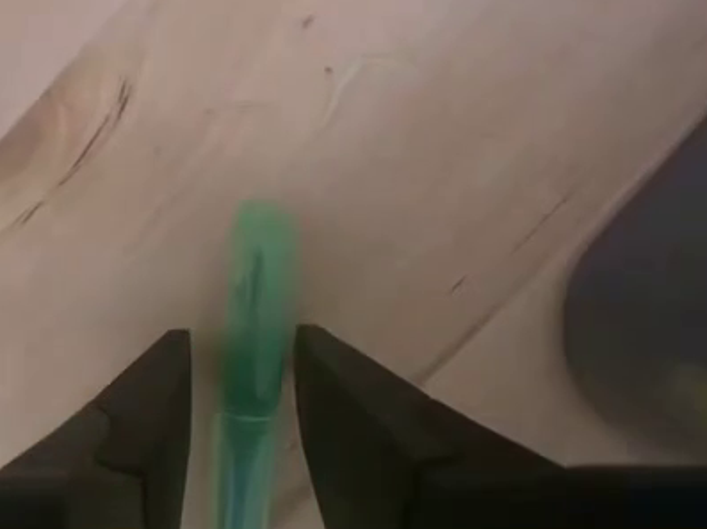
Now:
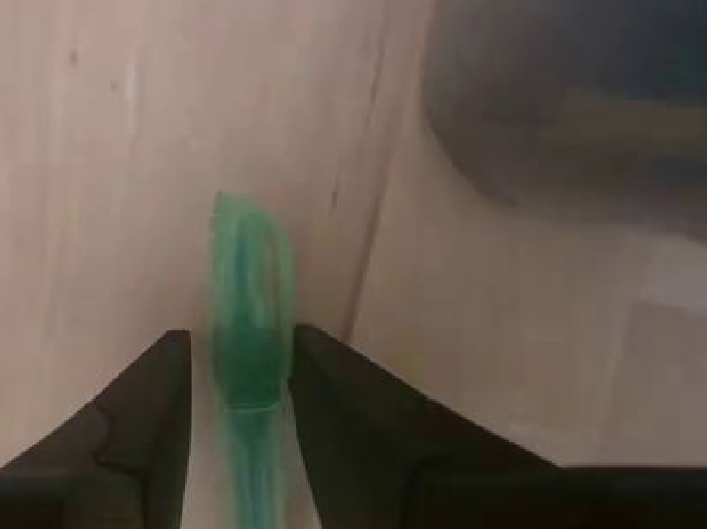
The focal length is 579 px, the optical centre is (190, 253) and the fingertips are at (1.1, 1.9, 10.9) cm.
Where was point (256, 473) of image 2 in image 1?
[243, 484]
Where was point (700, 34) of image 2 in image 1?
out of view
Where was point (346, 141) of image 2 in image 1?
[489, 255]
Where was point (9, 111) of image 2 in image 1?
[217, 32]
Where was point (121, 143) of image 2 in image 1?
[305, 126]
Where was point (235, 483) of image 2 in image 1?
[221, 492]
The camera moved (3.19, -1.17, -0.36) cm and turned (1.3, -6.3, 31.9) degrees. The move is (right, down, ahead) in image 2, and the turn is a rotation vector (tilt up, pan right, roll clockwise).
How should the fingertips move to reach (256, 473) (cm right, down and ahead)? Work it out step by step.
Match in image 1: (243, 484)
Lens distortion: small
With the camera's turn undone = (243, 484) rotated by (-1.3, 6.3, -31.9) degrees = (429, 422)
Shift in x = 429 - 256 = 173 px
Pixels from centre = 429 - 190 = 239 px
Depth = (focal length · move right - pixels from centre · move ahead) / shift = (579 · 3.19 - 239 · (-0.36)) / 173 = (1847.01 - (-86.04)) / 173 = 1933.05 / 173 = 11.2 cm
Right of the camera = (x - centre x) · depth / focal length = (256 - 190) · 11.2 / 579 = 1.3 cm
Down from the camera = (y - centre y) · depth / focal length = (473 - 253) · 11.2 / 579 = 4.3 cm
From the fingertips = (right, down, depth) - fingertips = (1.3, 4.3, 11.2) - (1.1, 1.9, 10.9) = (0.2, 2.4, 0.3) cm
If I closed now, would that point be between the fingertips? no
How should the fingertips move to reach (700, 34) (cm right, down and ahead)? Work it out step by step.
Match in image 1: out of view, so can't triangulate
Depth by eye ≈ 9.6 cm
Right of the camera = (x - centre x) · depth / focal length = (700 - 190) · 9.6 / 579 = 8.5 cm
Down from the camera = (y - centre y) · depth / focal length = (34 - 253) · 9.6 / 579 = -3.6 cm
From the fingertips = (right, down, depth) - fingertips = (8.5, -3.6, 9.6) - (1.1, 1.9, 10.9) = (7.4, -5.5, -1.3) cm
If I closed now, would that point be between the fingertips? no
